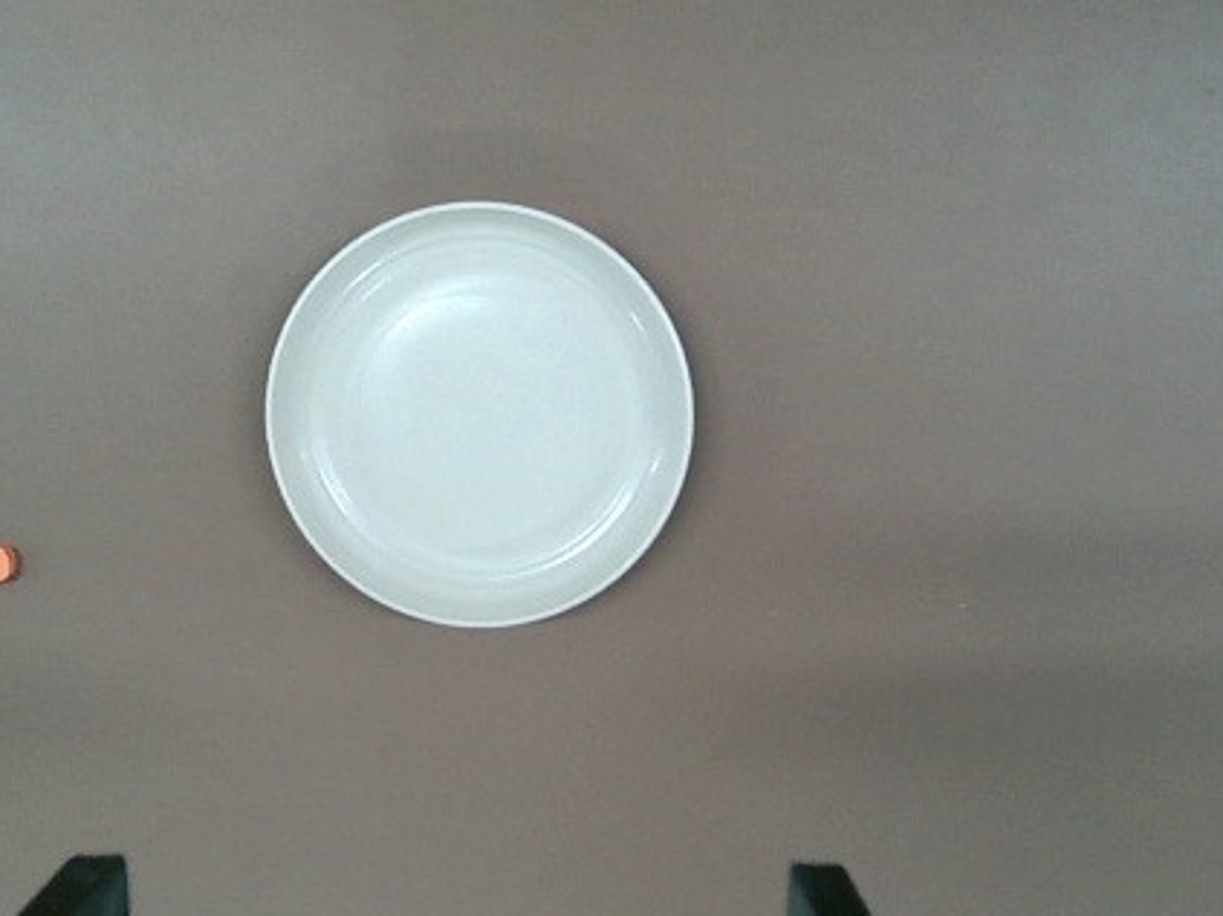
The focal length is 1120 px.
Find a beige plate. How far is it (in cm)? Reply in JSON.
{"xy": [478, 414], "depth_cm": 53.9}
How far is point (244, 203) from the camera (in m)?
0.529
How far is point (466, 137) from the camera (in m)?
0.522
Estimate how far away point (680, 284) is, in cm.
53.2
